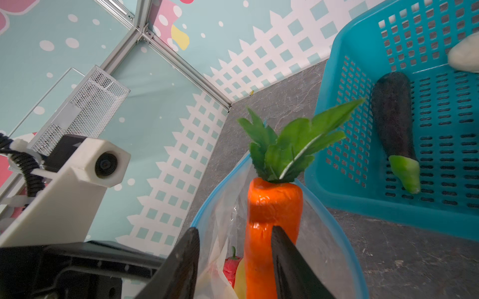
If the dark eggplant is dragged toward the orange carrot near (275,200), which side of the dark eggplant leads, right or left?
left
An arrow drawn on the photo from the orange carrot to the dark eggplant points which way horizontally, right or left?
right
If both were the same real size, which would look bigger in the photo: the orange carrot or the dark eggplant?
the orange carrot
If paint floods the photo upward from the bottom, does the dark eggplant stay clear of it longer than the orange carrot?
yes
